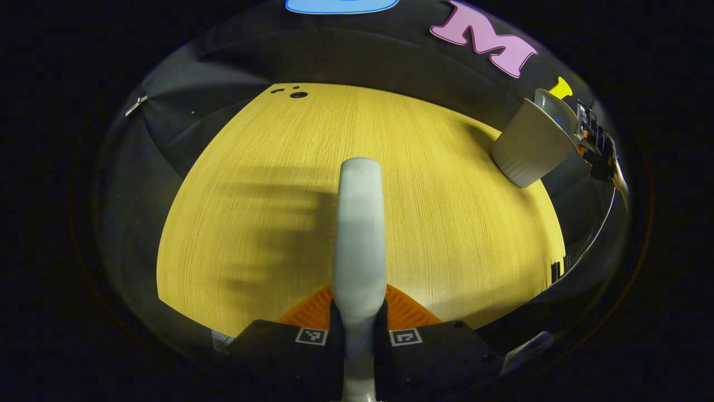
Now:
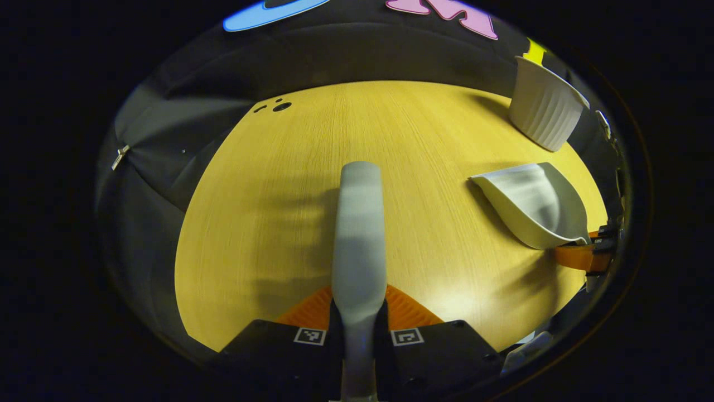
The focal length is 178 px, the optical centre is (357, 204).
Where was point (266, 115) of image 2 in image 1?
[282, 99]
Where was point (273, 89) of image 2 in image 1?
[293, 75]
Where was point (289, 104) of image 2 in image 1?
[305, 93]
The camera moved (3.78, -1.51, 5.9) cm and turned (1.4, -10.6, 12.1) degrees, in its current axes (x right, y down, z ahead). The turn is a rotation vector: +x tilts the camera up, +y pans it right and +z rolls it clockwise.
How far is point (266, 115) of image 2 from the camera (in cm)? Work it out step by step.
Same point in image 1: (282, 99)
Lens distortion: too large to triangulate
Depth ~ 35.7 cm
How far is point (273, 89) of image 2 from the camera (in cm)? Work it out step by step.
Same point in image 1: (293, 75)
Lens distortion: too large to triangulate
Depth ~ 39.4 cm
